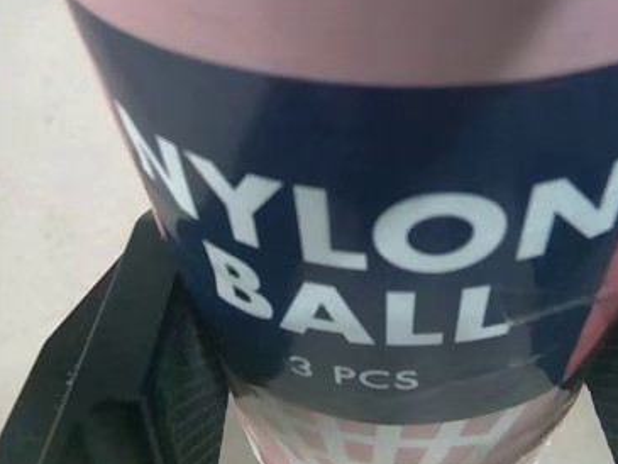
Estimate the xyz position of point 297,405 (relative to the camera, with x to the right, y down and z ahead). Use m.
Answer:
(-0.001, 0.018, 0.070)

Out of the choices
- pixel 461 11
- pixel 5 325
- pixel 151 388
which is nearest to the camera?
pixel 461 11

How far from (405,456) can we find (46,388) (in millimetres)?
38

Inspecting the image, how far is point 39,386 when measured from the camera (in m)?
0.06

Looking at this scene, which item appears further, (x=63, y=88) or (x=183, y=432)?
(x=63, y=88)

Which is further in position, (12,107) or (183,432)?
(12,107)

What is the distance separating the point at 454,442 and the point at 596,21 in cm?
4.8

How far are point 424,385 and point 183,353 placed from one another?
0.02 meters

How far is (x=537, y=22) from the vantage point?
0.135 ft

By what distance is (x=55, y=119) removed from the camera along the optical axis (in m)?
0.15

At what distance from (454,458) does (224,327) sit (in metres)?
0.03

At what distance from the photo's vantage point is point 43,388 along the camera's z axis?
0.06 m

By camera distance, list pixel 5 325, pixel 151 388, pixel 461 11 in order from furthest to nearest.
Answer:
pixel 5 325 > pixel 151 388 > pixel 461 11

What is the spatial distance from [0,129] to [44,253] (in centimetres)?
3.3

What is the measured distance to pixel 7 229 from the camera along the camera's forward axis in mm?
141

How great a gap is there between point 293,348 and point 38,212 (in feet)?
0.32

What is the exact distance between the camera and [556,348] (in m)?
0.06

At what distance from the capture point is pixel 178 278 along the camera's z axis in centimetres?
7.0

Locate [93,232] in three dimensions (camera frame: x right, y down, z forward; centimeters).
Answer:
(-4.4, 0.0, 14.0)

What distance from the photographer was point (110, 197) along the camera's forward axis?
5.62 inches

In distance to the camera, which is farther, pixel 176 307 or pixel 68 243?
pixel 68 243

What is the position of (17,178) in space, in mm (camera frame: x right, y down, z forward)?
(-63, -12, 145)

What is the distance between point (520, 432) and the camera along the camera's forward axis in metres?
0.08
